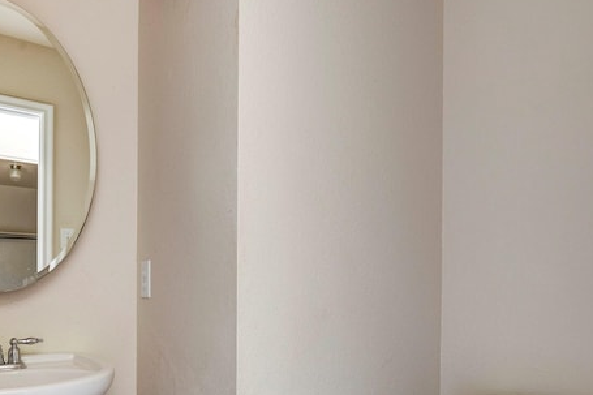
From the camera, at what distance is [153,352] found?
5.10ft

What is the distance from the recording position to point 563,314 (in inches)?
52.8

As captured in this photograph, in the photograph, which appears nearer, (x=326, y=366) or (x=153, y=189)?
(x=326, y=366)

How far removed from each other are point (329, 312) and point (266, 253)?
245 mm

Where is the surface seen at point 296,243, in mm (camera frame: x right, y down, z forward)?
(0, 108, 1244)

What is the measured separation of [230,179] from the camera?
118 centimetres

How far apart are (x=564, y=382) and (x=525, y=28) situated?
948mm

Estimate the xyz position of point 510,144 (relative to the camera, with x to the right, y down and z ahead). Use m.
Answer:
(0.60, -0.15, 1.49)

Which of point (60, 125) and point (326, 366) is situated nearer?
point (326, 366)

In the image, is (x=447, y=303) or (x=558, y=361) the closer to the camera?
(x=558, y=361)

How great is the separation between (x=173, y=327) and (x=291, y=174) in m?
0.55

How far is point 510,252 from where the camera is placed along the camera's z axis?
1461 millimetres

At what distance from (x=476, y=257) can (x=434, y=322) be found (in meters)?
0.23

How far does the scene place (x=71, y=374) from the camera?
132cm

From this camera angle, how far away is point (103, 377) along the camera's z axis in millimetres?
1278

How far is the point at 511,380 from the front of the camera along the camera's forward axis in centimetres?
143

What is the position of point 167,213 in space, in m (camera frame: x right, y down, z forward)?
(-0.37, 0.05, 1.50)

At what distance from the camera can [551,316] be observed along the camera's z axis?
1363 millimetres

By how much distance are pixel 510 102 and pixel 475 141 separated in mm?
144

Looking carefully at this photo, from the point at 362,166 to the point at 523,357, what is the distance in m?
0.67

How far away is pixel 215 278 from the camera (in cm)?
122
